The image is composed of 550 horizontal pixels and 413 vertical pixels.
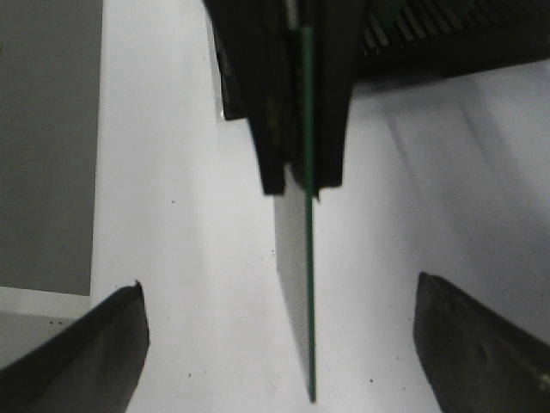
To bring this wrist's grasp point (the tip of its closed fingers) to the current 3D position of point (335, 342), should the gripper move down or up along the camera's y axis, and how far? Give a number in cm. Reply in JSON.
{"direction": "down", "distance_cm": 5.4}

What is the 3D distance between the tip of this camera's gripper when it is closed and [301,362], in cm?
14.7

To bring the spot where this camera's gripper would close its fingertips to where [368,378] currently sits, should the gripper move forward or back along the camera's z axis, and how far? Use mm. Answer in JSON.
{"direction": "forward", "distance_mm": 124}

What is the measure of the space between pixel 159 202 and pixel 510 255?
238 millimetres

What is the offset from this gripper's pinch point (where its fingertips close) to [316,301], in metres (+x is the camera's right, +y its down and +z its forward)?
(0.025, 0.033, 0.148)

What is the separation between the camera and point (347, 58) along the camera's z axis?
8.0 cm

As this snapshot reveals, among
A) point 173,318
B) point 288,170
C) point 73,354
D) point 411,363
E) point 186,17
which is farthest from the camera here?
point 186,17

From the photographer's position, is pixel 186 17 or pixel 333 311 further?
pixel 186 17

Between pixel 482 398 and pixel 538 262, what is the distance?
0.720ft

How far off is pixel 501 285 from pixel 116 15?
15.92 inches

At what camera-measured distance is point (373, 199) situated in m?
0.296

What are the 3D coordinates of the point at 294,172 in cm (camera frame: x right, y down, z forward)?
(0.5, -0.6, 9.7)

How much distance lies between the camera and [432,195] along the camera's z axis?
11.56 inches

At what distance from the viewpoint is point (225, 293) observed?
0.889 feet

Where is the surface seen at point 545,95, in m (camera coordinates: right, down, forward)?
(0.209, -0.077, 0.328)

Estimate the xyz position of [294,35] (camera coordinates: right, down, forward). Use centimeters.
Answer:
(0.4, -3.0, 7.8)

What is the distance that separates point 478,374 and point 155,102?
326 mm

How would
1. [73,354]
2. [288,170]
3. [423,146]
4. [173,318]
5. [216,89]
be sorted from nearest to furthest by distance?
[73,354]
[288,170]
[173,318]
[423,146]
[216,89]

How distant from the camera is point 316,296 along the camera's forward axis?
0.266 m

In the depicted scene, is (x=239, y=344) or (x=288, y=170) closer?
(x=288, y=170)

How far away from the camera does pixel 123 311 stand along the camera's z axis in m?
0.100

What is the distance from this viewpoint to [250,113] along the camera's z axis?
86 mm

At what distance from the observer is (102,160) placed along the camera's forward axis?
331mm

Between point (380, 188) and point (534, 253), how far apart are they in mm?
102

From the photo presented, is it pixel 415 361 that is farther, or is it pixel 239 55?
pixel 415 361

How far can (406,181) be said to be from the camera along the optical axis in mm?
301

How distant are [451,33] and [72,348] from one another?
13.11 inches
